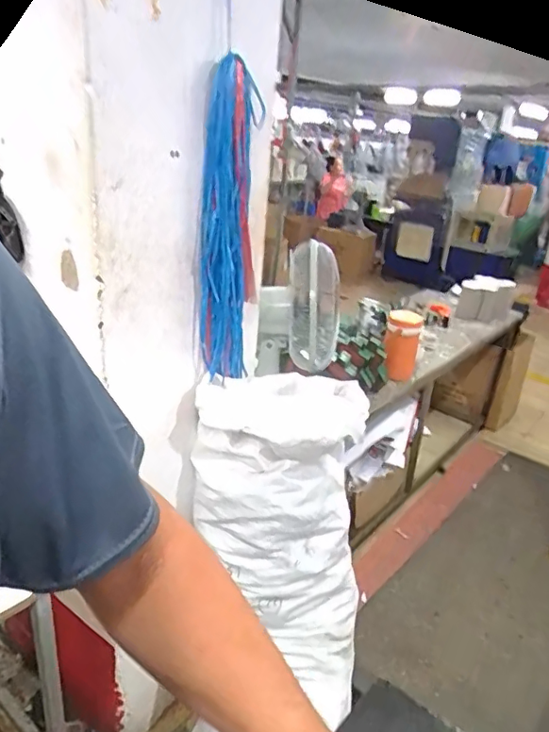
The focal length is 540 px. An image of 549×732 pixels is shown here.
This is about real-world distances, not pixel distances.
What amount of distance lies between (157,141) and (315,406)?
2.092ft

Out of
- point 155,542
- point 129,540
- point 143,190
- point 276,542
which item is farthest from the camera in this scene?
point 276,542

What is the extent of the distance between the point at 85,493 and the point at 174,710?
155.0 cm

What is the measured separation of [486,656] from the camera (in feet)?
5.155

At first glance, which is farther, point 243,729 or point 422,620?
point 422,620

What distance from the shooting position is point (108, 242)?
953 mm

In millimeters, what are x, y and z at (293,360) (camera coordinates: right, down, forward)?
(55, -15, 1538)

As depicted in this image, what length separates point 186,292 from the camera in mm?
1113

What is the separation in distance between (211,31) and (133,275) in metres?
0.459

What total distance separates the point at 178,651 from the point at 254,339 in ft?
3.349

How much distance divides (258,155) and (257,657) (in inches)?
37.99

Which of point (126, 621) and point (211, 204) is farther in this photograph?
point (211, 204)

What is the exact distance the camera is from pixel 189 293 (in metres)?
1.119

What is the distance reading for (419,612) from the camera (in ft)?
5.498

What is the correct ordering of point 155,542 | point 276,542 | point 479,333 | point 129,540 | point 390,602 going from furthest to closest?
point 479,333 → point 390,602 → point 276,542 → point 155,542 → point 129,540

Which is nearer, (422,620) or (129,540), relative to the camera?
(129,540)

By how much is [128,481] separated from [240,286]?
87.4 cm

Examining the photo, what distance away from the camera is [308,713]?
1.264 feet

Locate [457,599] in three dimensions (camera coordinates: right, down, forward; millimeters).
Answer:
(592, 753, 1751)

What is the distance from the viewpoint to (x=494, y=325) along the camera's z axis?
2.436 m

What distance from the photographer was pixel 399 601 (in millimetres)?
1694

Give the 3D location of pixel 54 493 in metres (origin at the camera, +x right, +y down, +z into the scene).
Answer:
(-0.112, 0.065, 0.275)

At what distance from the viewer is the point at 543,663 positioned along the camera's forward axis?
1.603m
